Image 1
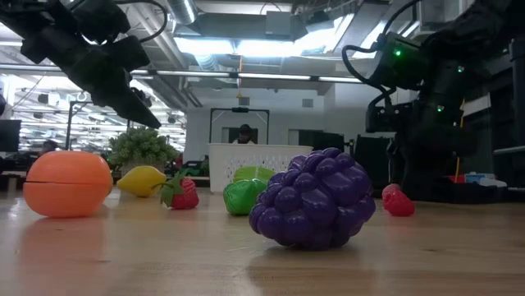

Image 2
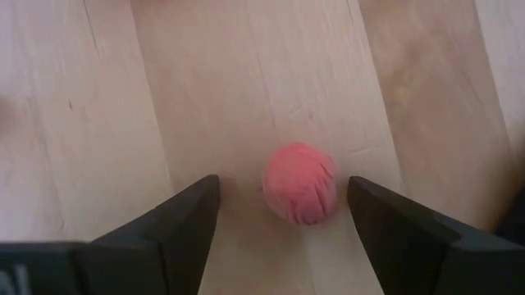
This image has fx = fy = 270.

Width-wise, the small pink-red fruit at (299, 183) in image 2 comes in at 2.8 centimetres.
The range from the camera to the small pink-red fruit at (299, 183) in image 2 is 9.8 centimetres.
